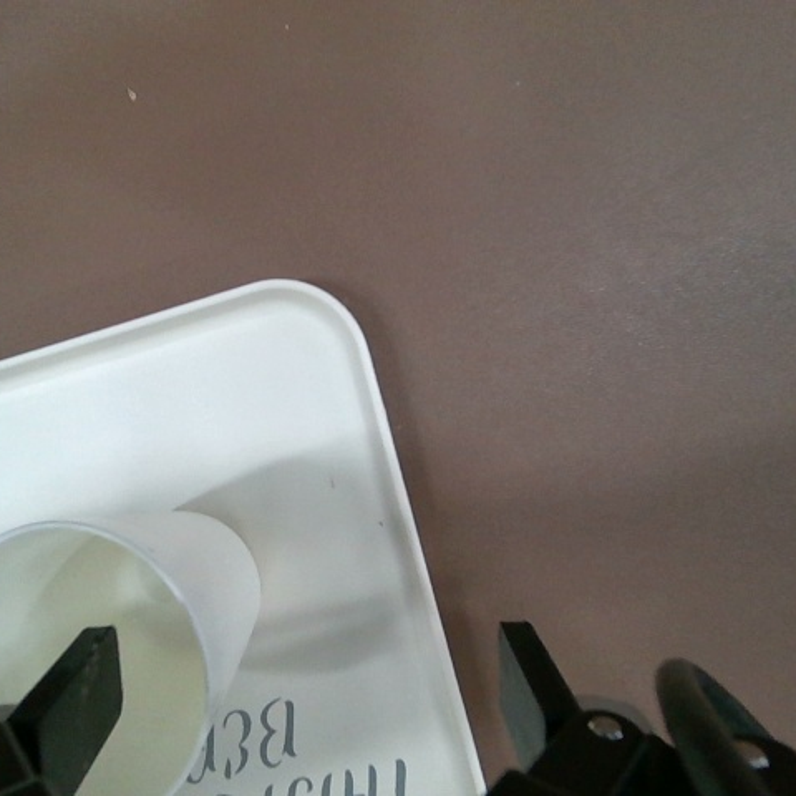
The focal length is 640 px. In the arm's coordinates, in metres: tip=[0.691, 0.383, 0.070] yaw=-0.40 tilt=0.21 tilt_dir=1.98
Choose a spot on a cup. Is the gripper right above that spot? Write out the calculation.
Cup: pixel (171, 579)
Where the gripper would land: (348, 571)
Gap right in the image ≈ -0.030 m
Gap up in the image ≈ 0.017 m
Image right, in the arm's axes = (cos(yaw), sin(yaw)) = (cos(-0.40), sin(-0.40)) = (0.921, -0.389)
Image up, in the arm's axes = (-sin(yaw), cos(yaw)) = (0.389, 0.921)
Move = gap right × image right + gap up × image up = -0.030 × (0.921, -0.389) + 0.017 × (0.389, 0.921) = (-0.021, 0.027) m
New position = tip + move = (0.691, 0.383) + (-0.021, 0.027) = (0.670, 0.410) m
Length of the move = √((-0.021)² + 0.027²) = 0.034 m
Lined up (within 0.02 m)? 0.034 ≥ 0.02, so no
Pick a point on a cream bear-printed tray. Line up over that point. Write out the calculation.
Cream bear-printed tray: pixel (231, 407)
Where the gripper would land: (348, 571)
Gap right in the image ≈ -0.042 m
Gap up in the image ≈ 0.059 m
Image right, in the arm's axes = (cos(yaw), sin(yaw)) = (cos(-0.40), sin(-0.40)) = (0.921, -0.389)
Image up, in the arm's axes = (-sin(yaw), cos(yaw)) = (0.389, 0.921)
Move = gap right × image right + gap up × image up = -0.042 × (0.921, -0.389) + 0.059 × (0.389, 0.921) = (-0.016, 0.071) m
New position = tip + move = (0.691, 0.383) + (-0.016, 0.071) = (0.675, 0.454) m
Length of the move = √((-0.016)² + 0.071²) = 0.073 m
Lined up to begin with (within 0.02 m)? 0.073 ≥ 0.02, so no
